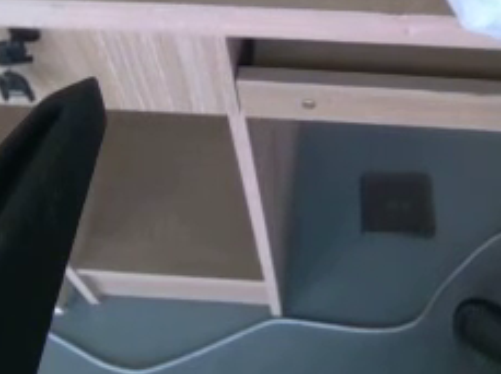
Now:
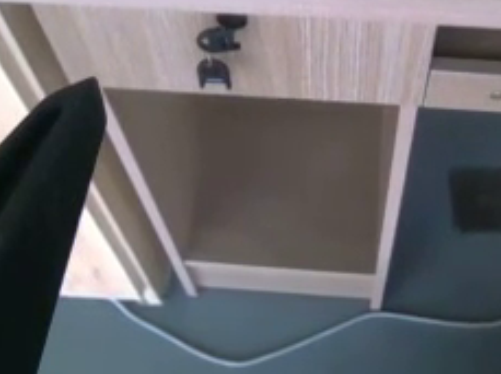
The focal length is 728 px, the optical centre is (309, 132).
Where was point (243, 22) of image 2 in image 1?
[36, 35]
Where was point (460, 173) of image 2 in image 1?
[371, 179]
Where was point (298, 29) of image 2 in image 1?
[93, 41]
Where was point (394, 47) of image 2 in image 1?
[191, 57]
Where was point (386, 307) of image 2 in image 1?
[287, 313]
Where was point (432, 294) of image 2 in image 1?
[334, 299]
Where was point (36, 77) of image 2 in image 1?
out of view
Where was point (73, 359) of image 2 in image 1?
out of view
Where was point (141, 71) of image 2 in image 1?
out of view
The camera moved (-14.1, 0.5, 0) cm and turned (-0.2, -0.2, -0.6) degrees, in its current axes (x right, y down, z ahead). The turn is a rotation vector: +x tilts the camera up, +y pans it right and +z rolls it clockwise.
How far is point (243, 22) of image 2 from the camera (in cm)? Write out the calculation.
In image 1: (36, 35)
Lens distortion: small
Without the rotation = (36, 35) rotated by (0.2, 0.2, 0.6) degrees = (40, 30)
Parallax in x = 40 - 243 = -203 px
Pixels from centre = 40 - 309 = -269 px
Depth = (focal length · move right - pixels from centre · move ahead) / parallax = (728 · (-14.1) - (-269) · 0) / (-203) = (-10264.8 - 0) / (-203) = -10264.8 / (-203) = 50.6 cm
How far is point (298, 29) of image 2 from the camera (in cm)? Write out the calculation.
In image 1: (93, 41)
Lens distortion: small
Without the rotation = (93, 41) rotated by (0.2, 0.2, 0.6) degrees = (97, 36)
Parallax in x = 97 - 298 = -201 px
Pixels from centre = 97 - 309 = -212 px
Depth = (focal length · move right - pixels from centre · move ahead) / parallax = (728 · (-14.1) - (-212) · 0) / (-201) = (-10264.8 - 0) / (-201) = -10264.8 / (-201) = 51.1 cm
